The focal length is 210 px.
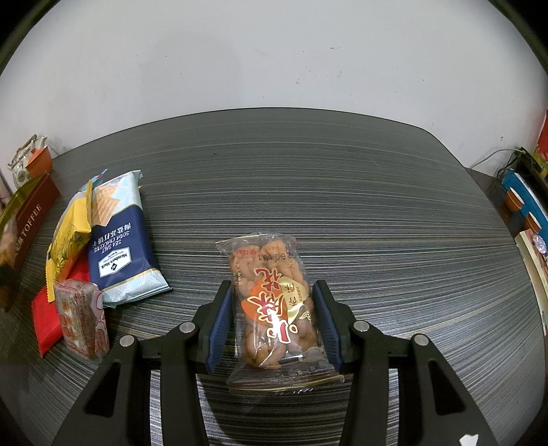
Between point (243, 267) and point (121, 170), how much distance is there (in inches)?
10.19

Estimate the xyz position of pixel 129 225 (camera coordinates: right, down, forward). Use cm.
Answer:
(-10.9, -0.6, 13.7)

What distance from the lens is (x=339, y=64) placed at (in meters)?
0.28

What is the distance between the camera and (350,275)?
0.14 metres

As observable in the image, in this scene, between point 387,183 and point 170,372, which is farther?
point 387,183

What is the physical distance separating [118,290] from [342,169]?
0.784 ft

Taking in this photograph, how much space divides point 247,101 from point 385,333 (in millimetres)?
406

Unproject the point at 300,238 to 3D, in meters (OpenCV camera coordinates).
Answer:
(0.021, 0.004, 0.162)

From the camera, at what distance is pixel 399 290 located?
0.432 feet

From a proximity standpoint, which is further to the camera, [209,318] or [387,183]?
[387,183]

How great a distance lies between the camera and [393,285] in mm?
134

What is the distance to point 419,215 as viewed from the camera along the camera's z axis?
0.586 ft

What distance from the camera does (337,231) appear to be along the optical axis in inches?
6.56

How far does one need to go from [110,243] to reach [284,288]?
131 millimetres

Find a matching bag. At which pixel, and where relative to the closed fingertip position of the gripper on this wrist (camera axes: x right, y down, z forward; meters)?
(274, 305), offset (0.000, -0.001, -0.030)

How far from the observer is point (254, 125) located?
29.6cm

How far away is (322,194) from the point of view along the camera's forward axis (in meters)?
0.19

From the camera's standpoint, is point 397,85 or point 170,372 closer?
point 170,372
